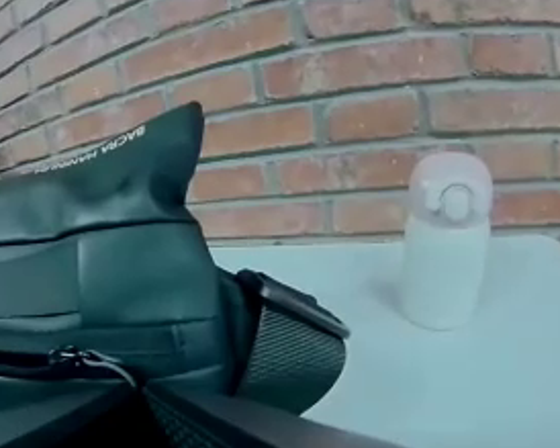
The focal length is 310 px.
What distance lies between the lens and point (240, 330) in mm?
124

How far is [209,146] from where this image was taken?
401 mm

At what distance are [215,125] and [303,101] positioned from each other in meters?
0.11

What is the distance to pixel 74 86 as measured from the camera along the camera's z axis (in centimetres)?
37.6

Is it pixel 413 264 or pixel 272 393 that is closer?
pixel 272 393

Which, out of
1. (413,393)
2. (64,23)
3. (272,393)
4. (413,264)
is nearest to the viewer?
(272,393)

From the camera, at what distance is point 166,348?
0.372 feet

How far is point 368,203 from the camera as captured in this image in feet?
1.35

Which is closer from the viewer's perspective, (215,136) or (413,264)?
(413,264)

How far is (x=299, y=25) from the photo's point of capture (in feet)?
1.11

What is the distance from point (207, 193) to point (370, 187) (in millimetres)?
214

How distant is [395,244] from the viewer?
0.42 meters

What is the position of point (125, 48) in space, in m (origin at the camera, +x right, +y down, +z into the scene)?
(-0.190, -0.248, 0.353)

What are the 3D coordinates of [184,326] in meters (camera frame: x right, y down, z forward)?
(-0.036, 0.042, 0.116)

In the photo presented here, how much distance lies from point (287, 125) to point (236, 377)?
1.059ft

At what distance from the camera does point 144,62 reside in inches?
14.24

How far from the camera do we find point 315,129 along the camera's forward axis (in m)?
0.38

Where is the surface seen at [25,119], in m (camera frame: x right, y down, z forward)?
(-0.428, -0.199, 0.400)

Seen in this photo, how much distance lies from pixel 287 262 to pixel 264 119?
18.1 cm

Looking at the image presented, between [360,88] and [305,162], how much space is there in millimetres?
107

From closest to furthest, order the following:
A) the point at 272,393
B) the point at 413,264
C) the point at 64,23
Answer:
1. the point at 272,393
2. the point at 413,264
3. the point at 64,23

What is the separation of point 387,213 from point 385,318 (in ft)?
0.52

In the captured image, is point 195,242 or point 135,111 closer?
point 195,242
